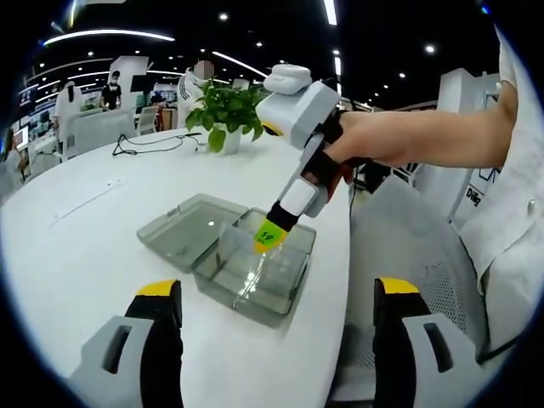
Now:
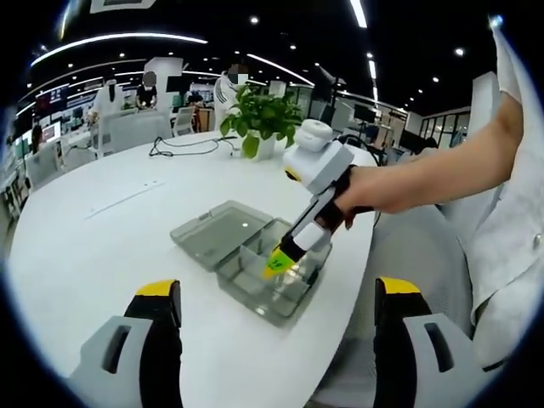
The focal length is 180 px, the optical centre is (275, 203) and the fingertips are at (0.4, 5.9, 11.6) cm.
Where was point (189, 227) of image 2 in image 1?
[156, 225]
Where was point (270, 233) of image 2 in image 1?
[248, 224]
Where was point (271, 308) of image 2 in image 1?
[262, 307]
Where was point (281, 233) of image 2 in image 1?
[260, 221]
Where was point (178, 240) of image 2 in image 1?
[146, 241]
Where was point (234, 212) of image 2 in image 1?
[204, 206]
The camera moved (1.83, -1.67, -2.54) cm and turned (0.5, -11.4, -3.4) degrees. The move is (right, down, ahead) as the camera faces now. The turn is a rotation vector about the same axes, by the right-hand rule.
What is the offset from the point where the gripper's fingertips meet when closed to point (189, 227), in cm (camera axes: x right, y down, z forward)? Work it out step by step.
Match in image 1: (156, 225)
Lens distortion: too large to triangulate
Depth ≈ 29.5 cm
Right of the camera ≈ -15.6 cm
Down from the camera ≈ 4.4 cm
From the fingertips = (right, down, depth) − fingertips = (-15.6, 4.4, 29.5) − (0.4, 5.9, 11.6) = (-16.0, -1.5, 17.9) cm
Between the fingers? no
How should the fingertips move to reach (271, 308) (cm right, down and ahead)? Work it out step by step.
Match in image 1: (262, 307)
Lens distortion: too large to triangulate
Depth ≈ 17.9 cm
Right of the camera ≈ -0.5 cm
Down from the camera ≈ 12.1 cm
From the fingertips = (right, down, depth) − fingertips = (-0.5, 12.1, 17.9) − (0.4, 5.9, 11.6) = (-0.9, 6.2, 6.3) cm
Between the fingers? no
